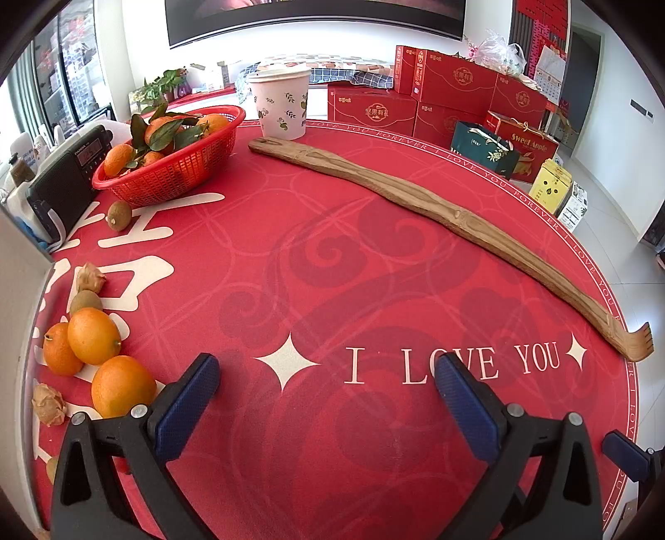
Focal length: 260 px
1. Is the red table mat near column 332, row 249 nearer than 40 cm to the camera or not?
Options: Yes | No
Yes
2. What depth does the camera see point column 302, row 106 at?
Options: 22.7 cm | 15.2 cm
22.7 cm
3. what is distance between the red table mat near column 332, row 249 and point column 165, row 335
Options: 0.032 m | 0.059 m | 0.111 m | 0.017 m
0.111 m
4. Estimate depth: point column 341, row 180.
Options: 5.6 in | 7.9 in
7.9 in
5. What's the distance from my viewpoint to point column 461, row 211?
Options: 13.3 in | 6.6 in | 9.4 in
6.6 in
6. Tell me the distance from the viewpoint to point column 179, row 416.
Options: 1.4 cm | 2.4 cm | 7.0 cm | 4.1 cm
7.0 cm
